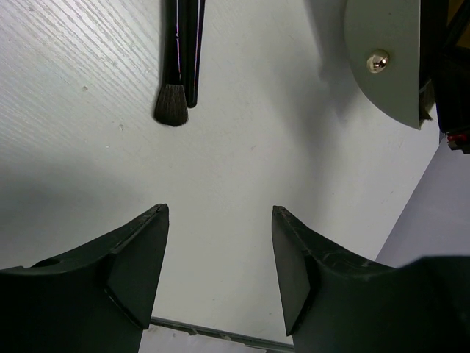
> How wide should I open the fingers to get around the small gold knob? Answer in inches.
0.8
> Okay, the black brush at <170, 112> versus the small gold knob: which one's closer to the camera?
black brush
